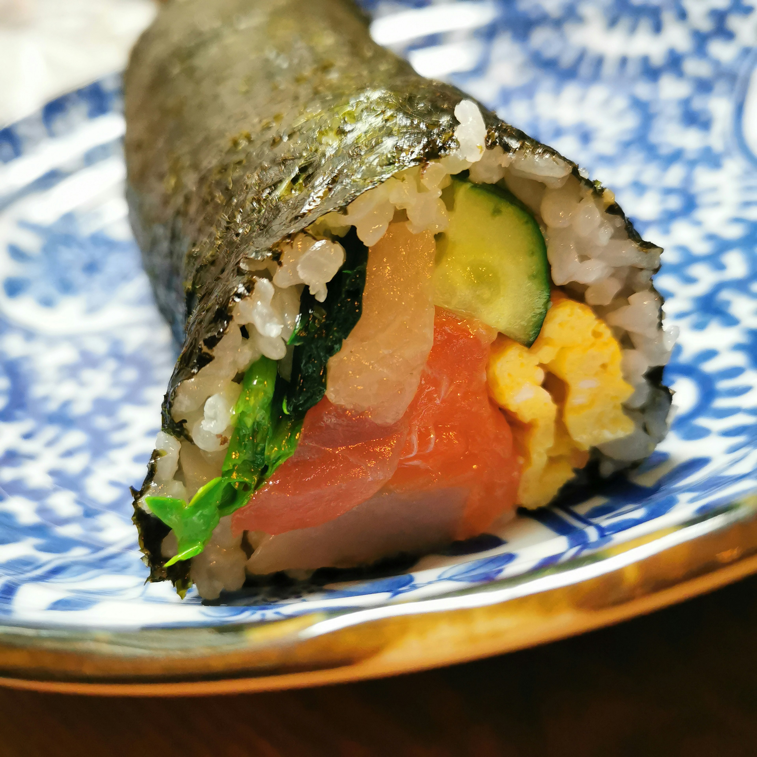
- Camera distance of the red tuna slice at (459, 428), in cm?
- 12.1 cm
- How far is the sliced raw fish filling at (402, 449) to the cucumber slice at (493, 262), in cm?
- 2.0 cm
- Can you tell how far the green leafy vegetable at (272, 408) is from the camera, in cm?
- 11.4 cm
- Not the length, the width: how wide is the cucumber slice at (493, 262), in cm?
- 1.1 cm
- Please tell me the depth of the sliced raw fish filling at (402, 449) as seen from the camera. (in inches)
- 4.7 in
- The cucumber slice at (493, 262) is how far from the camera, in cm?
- 11.6 cm
